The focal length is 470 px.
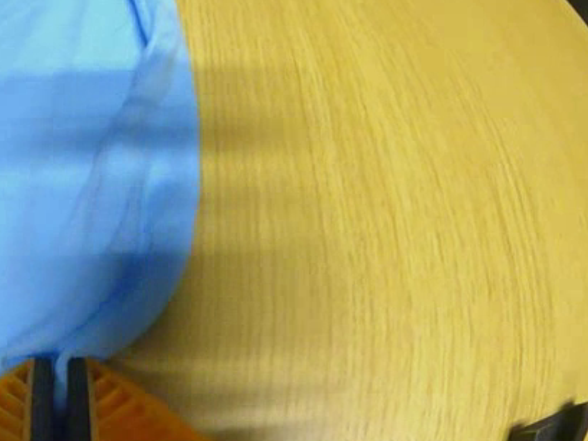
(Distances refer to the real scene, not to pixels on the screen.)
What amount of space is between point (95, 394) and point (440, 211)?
152 millimetres

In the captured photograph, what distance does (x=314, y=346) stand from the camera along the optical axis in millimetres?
157

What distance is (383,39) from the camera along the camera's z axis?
237 mm

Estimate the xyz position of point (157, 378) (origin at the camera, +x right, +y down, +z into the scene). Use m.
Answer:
(-0.039, 0.058, 0.138)

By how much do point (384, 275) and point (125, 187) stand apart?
106 millimetres

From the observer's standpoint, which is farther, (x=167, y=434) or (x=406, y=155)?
(x=406, y=155)

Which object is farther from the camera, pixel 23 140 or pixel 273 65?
pixel 273 65

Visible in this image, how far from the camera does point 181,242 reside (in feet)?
0.524

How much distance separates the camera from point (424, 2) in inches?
10.51

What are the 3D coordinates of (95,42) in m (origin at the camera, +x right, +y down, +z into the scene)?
(-0.090, -0.099, 0.194)

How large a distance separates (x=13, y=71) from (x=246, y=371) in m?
0.181

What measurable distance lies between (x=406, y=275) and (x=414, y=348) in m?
0.031

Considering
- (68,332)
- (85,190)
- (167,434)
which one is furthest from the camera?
(85,190)

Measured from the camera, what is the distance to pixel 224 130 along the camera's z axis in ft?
0.610

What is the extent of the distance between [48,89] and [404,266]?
0.571ft

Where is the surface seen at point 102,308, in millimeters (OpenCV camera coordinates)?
(-61, 34, 142)

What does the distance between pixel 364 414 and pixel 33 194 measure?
15.5 cm

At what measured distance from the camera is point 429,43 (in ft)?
0.803

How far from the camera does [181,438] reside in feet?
0.331

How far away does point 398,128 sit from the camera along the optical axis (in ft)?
0.683

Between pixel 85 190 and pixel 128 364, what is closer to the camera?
pixel 128 364

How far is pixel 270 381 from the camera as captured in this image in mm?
148

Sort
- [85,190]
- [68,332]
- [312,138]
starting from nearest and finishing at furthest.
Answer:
[68,332] → [85,190] → [312,138]
